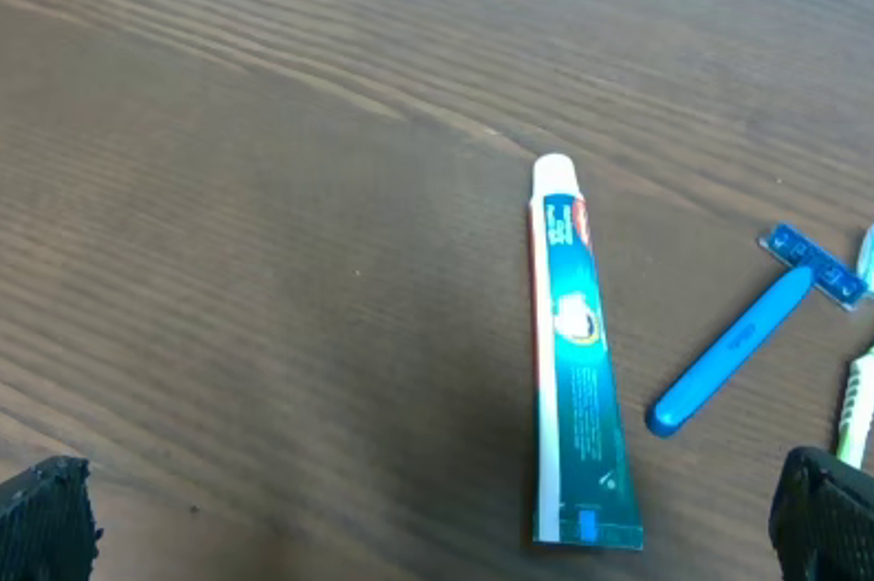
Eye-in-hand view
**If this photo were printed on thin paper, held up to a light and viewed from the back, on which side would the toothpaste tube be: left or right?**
left

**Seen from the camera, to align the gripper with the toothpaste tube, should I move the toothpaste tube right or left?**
left

